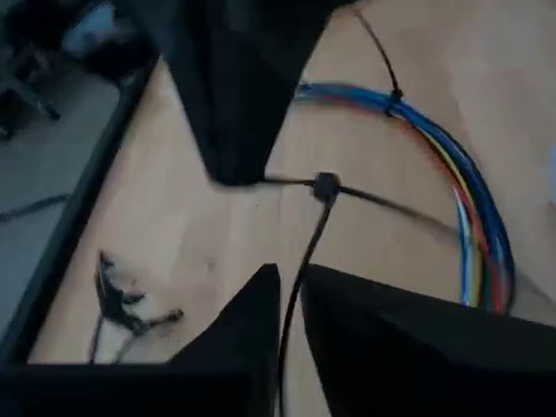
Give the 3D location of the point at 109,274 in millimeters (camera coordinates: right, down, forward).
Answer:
(-142, 56, 323)

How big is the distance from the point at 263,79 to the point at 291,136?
231 mm

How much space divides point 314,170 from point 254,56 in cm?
20.0

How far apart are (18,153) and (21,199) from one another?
72.5cm

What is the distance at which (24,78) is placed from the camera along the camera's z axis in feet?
11.66

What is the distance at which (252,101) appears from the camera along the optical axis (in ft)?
0.34

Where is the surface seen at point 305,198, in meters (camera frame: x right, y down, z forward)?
(0.020, -0.007, 0.284)

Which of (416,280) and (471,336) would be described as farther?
(416,280)

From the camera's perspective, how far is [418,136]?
0.28 meters

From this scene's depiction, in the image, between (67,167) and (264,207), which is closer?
(264,207)

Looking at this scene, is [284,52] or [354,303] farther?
[284,52]

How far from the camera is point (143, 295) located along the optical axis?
26.2 cm

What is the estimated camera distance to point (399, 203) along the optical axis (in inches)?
9.84

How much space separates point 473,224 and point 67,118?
3300 millimetres

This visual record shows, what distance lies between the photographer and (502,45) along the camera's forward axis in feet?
0.97

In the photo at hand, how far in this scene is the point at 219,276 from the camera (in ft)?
0.89

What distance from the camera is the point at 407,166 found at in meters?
0.27
